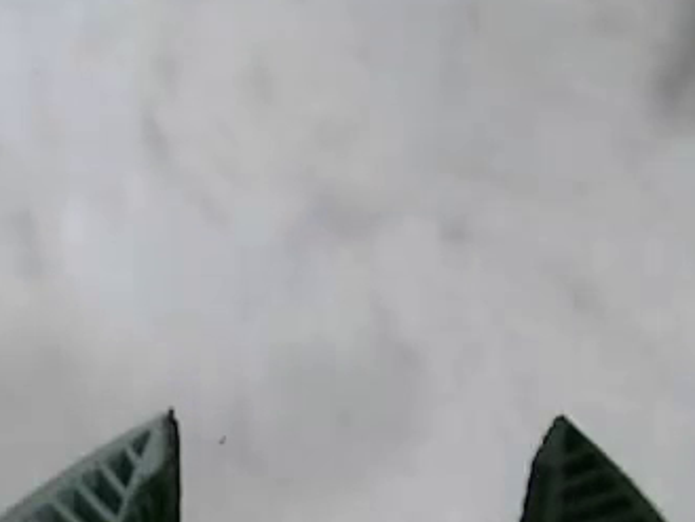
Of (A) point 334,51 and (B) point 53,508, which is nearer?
(B) point 53,508

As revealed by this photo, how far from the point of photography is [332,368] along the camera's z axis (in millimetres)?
159

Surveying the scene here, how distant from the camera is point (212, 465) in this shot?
0.521 ft

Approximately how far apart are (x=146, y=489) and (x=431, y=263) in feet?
0.22

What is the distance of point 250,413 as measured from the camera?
0.522 ft

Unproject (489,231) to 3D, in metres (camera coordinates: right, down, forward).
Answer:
(0.023, -0.005, 0.159)

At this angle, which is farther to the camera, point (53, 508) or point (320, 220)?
point (320, 220)

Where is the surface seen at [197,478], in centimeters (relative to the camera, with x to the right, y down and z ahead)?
(-2.5, 3.7, 15.9)

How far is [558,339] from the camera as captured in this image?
6.14 inches

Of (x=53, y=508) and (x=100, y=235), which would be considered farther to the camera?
(x=100, y=235)

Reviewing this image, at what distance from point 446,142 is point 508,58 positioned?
0.02 meters

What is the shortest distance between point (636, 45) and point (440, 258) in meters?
0.05

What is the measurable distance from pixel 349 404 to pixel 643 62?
7.2 centimetres

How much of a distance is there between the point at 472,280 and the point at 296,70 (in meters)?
0.05

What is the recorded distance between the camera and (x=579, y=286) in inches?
6.17

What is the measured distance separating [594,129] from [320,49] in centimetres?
4.7

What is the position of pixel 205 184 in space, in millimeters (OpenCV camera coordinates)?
(-25, -13, 165)

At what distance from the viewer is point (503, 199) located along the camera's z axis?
0.524 feet

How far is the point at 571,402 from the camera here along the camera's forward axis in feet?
0.51

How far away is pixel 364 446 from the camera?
0.16 metres

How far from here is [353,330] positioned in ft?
0.52
